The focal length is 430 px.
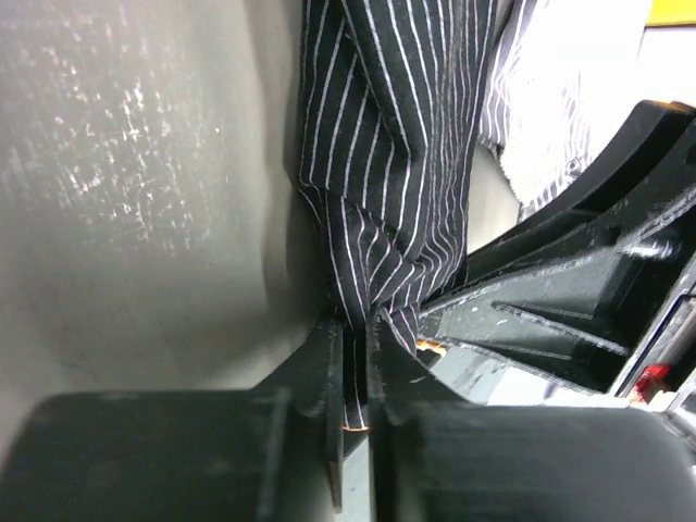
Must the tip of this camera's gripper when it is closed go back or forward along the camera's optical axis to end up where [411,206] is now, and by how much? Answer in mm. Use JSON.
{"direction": "back", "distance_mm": 27}

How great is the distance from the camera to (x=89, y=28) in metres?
0.073

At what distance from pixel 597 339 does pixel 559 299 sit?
19mm

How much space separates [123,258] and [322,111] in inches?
2.32

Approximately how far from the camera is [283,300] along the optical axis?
0.133 m

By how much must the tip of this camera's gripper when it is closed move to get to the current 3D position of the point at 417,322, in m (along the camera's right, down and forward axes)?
(0.022, 0.003, 0.004)

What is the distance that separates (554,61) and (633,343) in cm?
18.9

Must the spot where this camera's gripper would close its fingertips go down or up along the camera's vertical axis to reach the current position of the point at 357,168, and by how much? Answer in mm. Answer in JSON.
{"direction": "up", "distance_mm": 44}

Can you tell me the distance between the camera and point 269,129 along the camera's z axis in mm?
109

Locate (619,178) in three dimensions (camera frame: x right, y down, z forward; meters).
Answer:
(0.097, -0.030, 0.154)

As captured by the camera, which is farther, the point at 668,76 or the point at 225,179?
the point at 668,76

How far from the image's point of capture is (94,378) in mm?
91

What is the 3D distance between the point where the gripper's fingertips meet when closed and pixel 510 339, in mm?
69

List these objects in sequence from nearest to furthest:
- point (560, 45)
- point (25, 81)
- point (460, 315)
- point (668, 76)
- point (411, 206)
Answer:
point (25, 81), point (411, 206), point (460, 315), point (560, 45), point (668, 76)

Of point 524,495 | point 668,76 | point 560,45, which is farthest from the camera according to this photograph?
point 668,76

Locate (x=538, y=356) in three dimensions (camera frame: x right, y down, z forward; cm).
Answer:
(7.7, 3.9, 17.5)

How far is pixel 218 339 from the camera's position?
0.381ft

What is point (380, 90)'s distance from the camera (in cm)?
10.4

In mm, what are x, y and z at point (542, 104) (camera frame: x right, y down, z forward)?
(119, -99, 266)

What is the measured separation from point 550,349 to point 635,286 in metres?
0.041

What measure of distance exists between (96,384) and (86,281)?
0.080 feet

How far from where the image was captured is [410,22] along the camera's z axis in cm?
10.0

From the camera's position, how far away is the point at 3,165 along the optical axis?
6.9 centimetres

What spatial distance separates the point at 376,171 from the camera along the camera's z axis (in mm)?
115

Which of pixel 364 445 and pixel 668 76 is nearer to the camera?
pixel 364 445

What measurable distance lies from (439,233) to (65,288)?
109mm
